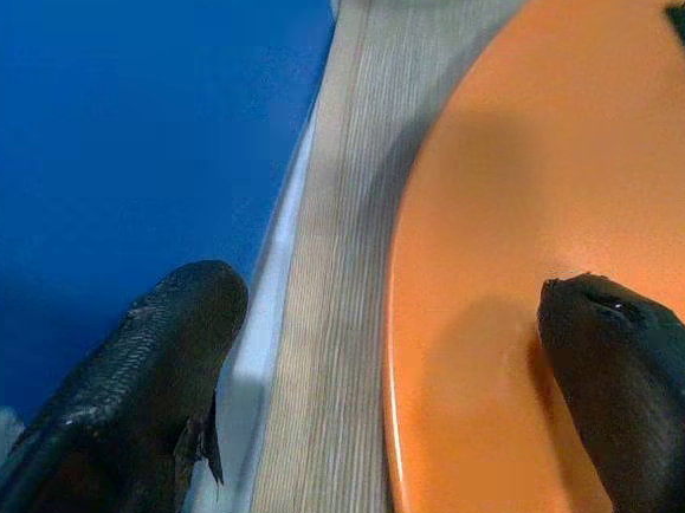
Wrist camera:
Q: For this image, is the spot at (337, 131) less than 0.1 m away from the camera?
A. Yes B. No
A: B
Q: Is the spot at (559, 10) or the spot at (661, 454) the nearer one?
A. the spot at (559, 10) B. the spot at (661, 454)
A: B
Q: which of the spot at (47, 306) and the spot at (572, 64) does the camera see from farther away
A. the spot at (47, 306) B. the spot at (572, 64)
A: B
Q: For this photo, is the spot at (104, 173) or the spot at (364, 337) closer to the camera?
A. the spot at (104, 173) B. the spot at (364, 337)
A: A
